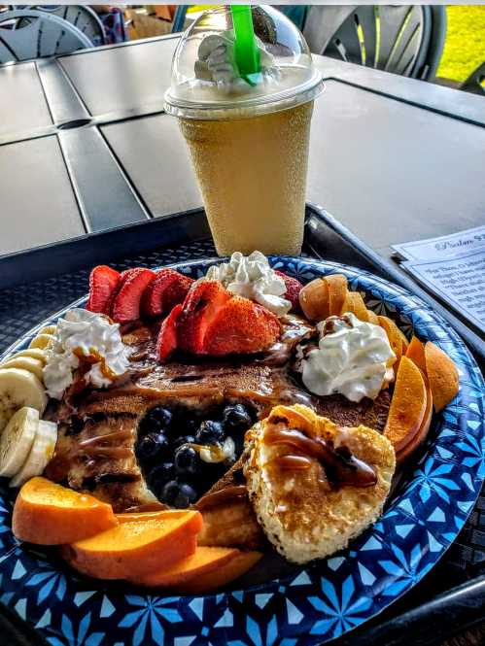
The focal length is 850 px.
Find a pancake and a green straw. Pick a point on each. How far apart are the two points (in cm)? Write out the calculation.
Pancake: pixel (180, 388), depth ≈ 45.5 cm
Green straw: pixel (245, 43), depth ≈ 49.7 cm
Offset across the image ≈ 20.1 cm
Depth offset = 49.7 - 45.5 = 4.2 cm
Straight-line distance = √(offset across the image² + depth offset²) = √(20.1² + 4.2²) = 20.5 cm
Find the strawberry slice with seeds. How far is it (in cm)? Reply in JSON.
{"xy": [241, 328], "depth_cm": 46.9}
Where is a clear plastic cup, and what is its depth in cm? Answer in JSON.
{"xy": [247, 129], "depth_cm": 51.6}
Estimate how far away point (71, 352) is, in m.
0.467
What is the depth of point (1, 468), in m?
0.430
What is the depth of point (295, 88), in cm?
51.2
